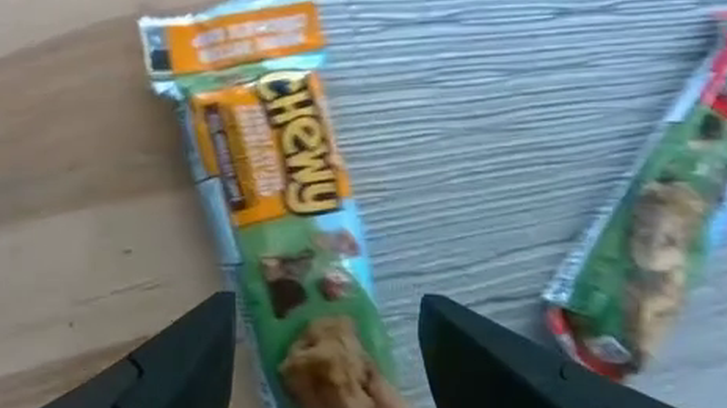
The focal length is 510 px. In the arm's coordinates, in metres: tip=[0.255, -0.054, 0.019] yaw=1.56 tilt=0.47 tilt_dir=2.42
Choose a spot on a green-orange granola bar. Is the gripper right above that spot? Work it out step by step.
Green-orange granola bar: at (286, 244)
Going straight down, the gripper lands at: (329, 318)
Offset right in the picture ≈ -0.009 m
Offset up in the picture ≈ 0.017 m
Picture right, in the arm's axes = (cos(yaw), sin(yaw)) = (cos(1.56), sin(1.56)) = (0.011, 1.000)
Picture up, in the arm's axes = (-sin(yaw), cos(yaw)) = (-1.000, 0.011)
Move = offset right * picture right + offset up * picture up = -0.009 * (0.011, 1.000) + 0.017 * (-1.000, 0.011) = (-0.017, -0.009) m
Target = tip + move = (0.255, -0.054) + (-0.017, -0.009) = (0.238, -0.063) m
Distance to move = sqrt((-0.017)^2 + (-0.009)^2) = 0.019 m
Lined up (within 0.02 m)? 0.019 < 0.02, so yes
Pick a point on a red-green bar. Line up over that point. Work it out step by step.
Red-green bar: at (663, 220)
Going straight down, the gripper lands at: (329, 318)
Offset right in the picture ≈ 0.099 m
Offset up in the picture ≈ 0.023 m
Picture right, in the arm's axes = (cos(yaw), sin(yaw)) = (cos(1.56), sin(1.56)) = (0.011, 1.000)
Picture up, in the arm's axes = (-sin(yaw), cos(yaw)) = (-1.000, 0.011)
Move = offset right * picture right + offset up * picture up = 0.099 * (0.011, 1.000) + 0.023 * (-1.000, 0.011) = (-0.022, 0.099) m
Target = tip + move = (0.255, -0.054) + (-0.022, 0.099) = (0.233, 0.045) m
Distance to move = sqrt((-0.022)^2 + 0.099^2) = 0.101 m
Lined up to begin with (within 0.02 m)? 0.101 >= 0.02, so no
